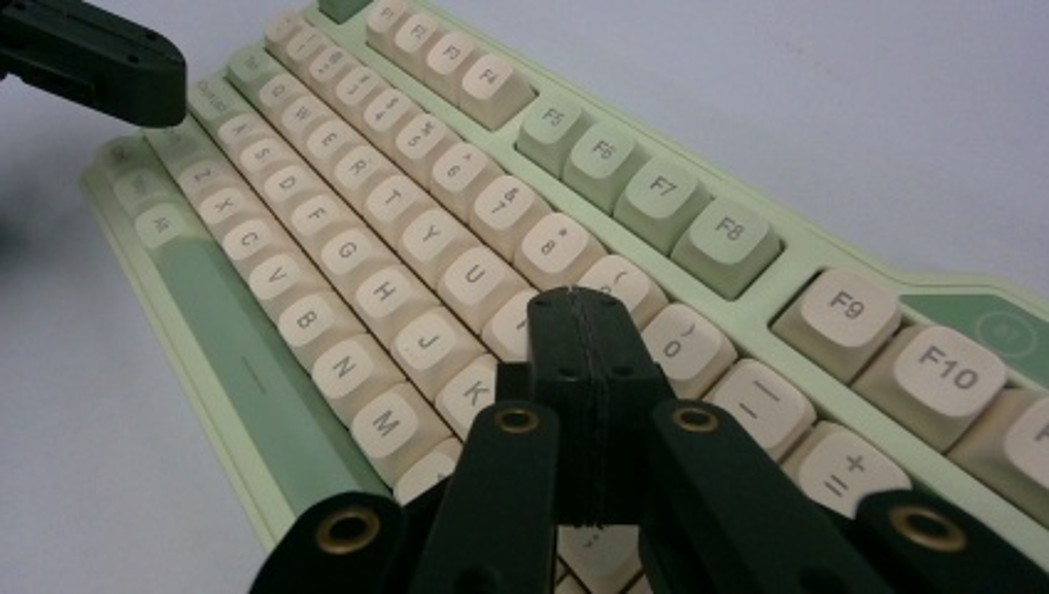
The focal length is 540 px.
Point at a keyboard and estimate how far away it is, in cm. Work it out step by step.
Location: (392, 181)
Edge pixels: (124, 267), (1025, 293)
Size in pixels = √((1025 − 124)² + (293 − 267)²) = 901 px
Actual size ≈ 23.6 cm
Distance = focal length × actual size / size in pixels = 540 × 23.6 / 901 = 14.1 cm
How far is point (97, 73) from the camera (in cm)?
14.7
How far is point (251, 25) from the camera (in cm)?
27.6
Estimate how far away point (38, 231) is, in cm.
22.1
